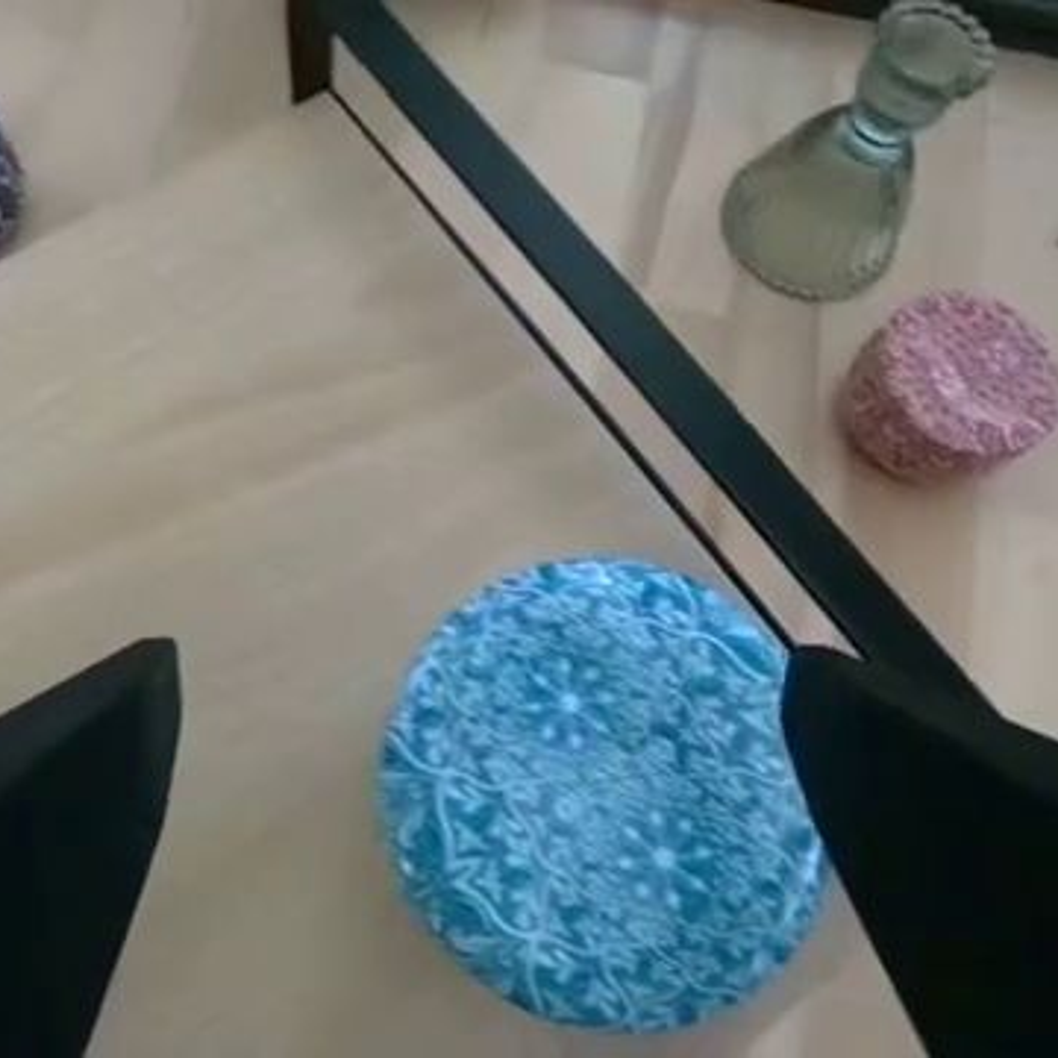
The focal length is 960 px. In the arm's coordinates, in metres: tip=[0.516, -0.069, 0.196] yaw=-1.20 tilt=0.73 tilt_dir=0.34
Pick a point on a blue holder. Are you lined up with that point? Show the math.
Blue holder: pixel (601, 792)
Spot straight below the gripper: (477, 726)
Offset right in the picture ≈ 0.017 m
Offset up in the picture ≈ -0.009 m
Picture right, in the arm's axes = (cos(yaw), sin(yaw)) = (cos(-1.20), sin(-1.20)) = (0.362, -0.932)
Picture up, in the arm's axes = (-sin(yaw), cos(yaw)) = (0.932, 0.362)
Move = offset right * picture right + offset up * picture up = 0.017 * (0.362, -0.932) + (-0.009) * (0.932, 0.362) = (-0.002, -0.019) m
New position = tip + move = (0.516, -0.069) + (-0.002, -0.019) = (0.514, -0.088) m
Length of the move = sqrt((-0.002)^2 + (-0.019)^2) = 0.019 m
Lined up (within 0.02 m)? 0.019 < 0.02, so yes
